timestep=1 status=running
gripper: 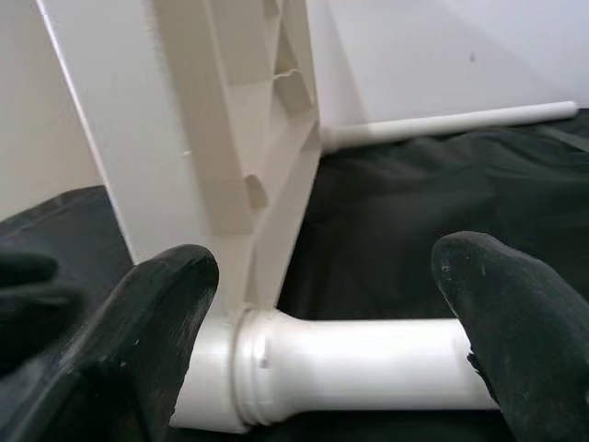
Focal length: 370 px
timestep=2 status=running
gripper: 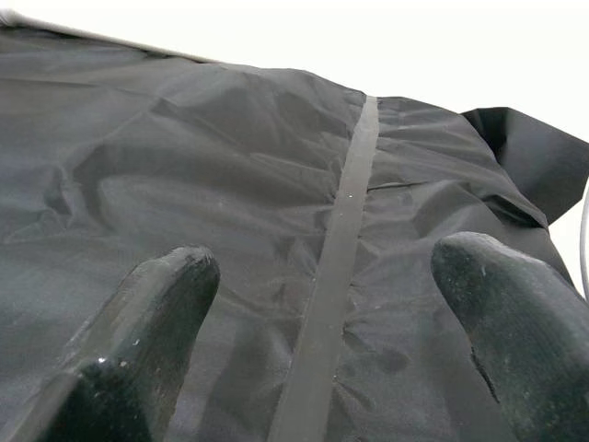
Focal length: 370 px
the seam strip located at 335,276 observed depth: 0.179 m
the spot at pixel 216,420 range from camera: 0.119 m
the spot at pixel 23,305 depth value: 0.130 m
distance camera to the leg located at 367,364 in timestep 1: 0.157 m
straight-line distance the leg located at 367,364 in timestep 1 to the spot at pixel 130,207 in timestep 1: 0.119 m
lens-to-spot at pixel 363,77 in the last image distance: 0.512 m
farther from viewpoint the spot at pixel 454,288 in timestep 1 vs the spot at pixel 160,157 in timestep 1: the spot at pixel 160,157 in timestep 1
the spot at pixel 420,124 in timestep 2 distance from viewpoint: 0.415 m
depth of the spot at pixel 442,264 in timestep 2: 0.099 m
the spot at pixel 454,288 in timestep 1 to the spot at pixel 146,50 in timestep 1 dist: 0.125 m
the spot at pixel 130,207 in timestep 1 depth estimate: 0.152 m
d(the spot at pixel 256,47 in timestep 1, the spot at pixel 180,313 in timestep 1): 0.217 m
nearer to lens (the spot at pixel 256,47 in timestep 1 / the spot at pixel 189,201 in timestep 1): the spot at pixel 189,201 in timestep 1
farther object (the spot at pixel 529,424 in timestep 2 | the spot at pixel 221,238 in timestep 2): the spot at pixel 221,238 in timestep 2
